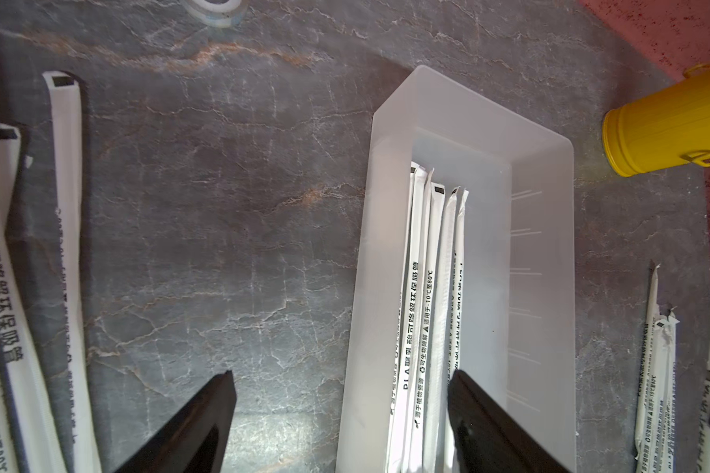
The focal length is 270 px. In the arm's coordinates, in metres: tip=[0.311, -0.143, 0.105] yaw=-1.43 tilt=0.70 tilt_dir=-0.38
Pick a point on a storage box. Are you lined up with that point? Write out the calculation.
Storage box: pixel (490, 151)
Going straight down, the gripper lands at: (285, 330)
Error right in the image ≈ 0.197 m
Error up in the image ≈ 0.148 m
Image right, in the arm's axes = (cos(yaw), sin(yaw)) = (cos(-1.43), sin(-1.43)) = (0.140, -0.990)
Image up, in the arm's axes = (-sin(yaw), cos(yaw)) = (0.990, 0.140)
Move = error right × image right + error up × image up = 0.197 × (0.140, -0.990) + 0.148 × (0.990, 0.140) = (0.174, -0.174) m
Target = tip + move = (0.311, -0.143) + (0.174, -0.174) = (0.485, -0.317) m
Distance to move = √(0.174² + (-0.174)²) = 0.246 m
Lined up (within 0.02 m)? 0.246 ≥ 0.02, so no
